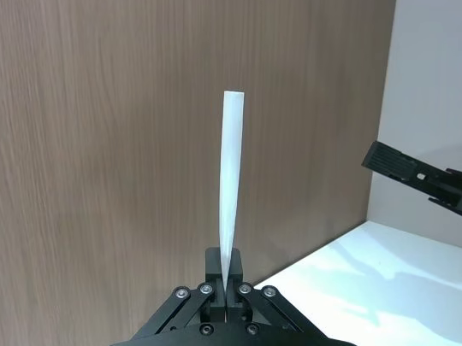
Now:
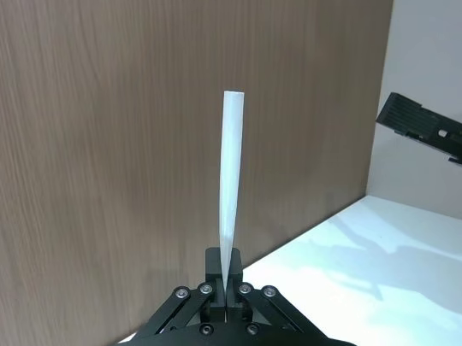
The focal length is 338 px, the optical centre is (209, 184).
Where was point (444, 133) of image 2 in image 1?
[422, 176]
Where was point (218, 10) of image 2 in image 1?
[225, 50]
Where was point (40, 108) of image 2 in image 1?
[62, 139]
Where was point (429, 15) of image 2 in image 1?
[424, 52]
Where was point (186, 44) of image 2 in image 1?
[195, 81]
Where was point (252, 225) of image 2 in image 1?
[254, 248]
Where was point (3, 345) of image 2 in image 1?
out of view
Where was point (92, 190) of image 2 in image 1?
[105, 214]
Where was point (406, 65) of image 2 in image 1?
[404, 97]
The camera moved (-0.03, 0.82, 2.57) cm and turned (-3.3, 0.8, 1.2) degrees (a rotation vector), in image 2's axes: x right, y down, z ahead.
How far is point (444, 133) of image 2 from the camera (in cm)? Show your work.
In image 1: (422, 176)
Lens distortion: small
Without the rotation = (422, 176) rotated by (3.3, -0.8, -1.2) degrees = (416, 152)
Disparity in x = 416 - 444 = -28 px
Pixels from centre = 416 - 209 = 207 px
Depth = (focal length * move right - pixels from centre * move ahead) / disparity = (338 * (-0.03) - 207 * 2.57) / (-28) = (-10.14 - 531.99) / (-28) = -542.13 / (-28) = 19.4 cm
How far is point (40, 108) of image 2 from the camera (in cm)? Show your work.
In image 1: (62, 139)
Lens distortion: small
Without the rotation = (62, 139) rotated by (3.3, -0.8, -1.2) degrees = (54, 122)
Disparity in x = 54 - 40 = 14 px
Pixels from centre = 54 - 209 = -155 px
Depth = (focal length * move right - pixels from centre * move ahead) / disparity = (338 * (-0.03) - (-155) * 2.57) / 14 = (-10.14 - (-398.35)) / 14 = 388.21 / 14 = 27.7 cm
